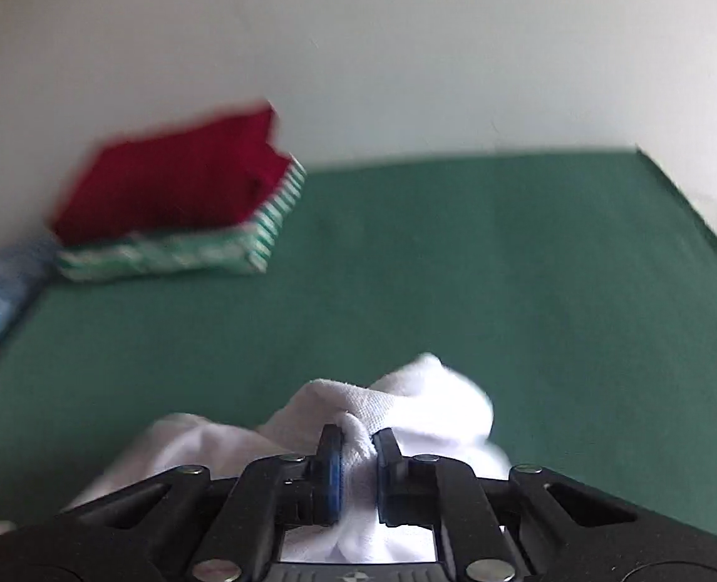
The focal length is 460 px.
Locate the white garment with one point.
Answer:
(417, 397)

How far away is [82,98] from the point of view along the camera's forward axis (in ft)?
1.889

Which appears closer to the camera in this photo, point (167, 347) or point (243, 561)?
point (243, 561)

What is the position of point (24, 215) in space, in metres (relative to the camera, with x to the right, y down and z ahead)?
(-0.642, -0.160, 0.729)

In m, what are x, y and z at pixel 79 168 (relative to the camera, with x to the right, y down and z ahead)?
(-0.457, -0.211, 0.654)

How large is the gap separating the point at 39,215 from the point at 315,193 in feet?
1.833

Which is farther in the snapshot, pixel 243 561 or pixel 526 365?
pixel 526 365

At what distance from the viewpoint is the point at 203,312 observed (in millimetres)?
447

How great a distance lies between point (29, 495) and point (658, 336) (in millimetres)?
544

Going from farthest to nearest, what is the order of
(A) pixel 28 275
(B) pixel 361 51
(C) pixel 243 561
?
(A) pixel 28 275 > (B) pixel 361 51 > (C) pixel 243 561

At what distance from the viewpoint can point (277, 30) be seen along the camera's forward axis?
1.640 feet

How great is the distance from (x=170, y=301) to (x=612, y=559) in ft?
1.582

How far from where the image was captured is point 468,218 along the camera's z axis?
49.2cm

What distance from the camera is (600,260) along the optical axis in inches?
15.85

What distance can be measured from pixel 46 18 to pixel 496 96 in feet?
2.094

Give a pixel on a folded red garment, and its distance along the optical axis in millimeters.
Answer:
[180,184], 448 millimeters

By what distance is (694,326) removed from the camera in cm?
31.8

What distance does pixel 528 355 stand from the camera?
1.106 ft

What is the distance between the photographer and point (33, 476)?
31.5 cm
